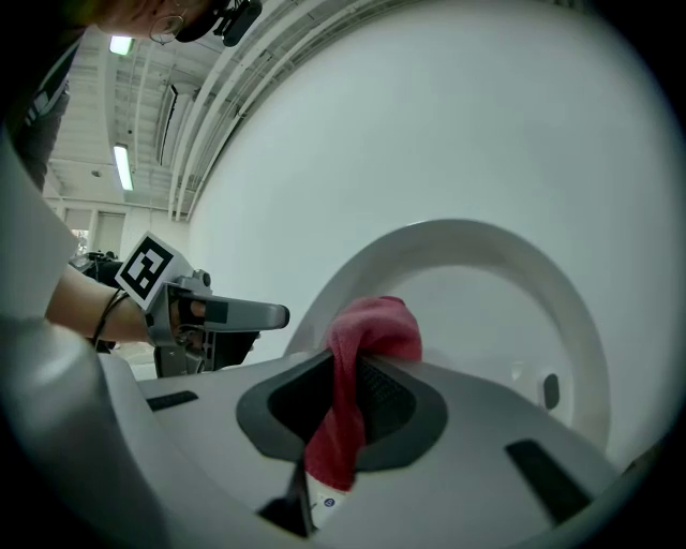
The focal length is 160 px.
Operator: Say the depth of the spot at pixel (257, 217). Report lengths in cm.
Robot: ~66.1 cm.
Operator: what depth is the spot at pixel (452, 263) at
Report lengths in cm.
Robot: ~15.7 cm.
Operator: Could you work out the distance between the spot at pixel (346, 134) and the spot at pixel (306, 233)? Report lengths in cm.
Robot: ~32.7 cm.
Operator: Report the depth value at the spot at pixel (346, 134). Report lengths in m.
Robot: ~0.400 m.
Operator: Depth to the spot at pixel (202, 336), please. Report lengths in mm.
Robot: ~147 mm.
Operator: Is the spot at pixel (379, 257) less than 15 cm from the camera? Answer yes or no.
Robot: No.
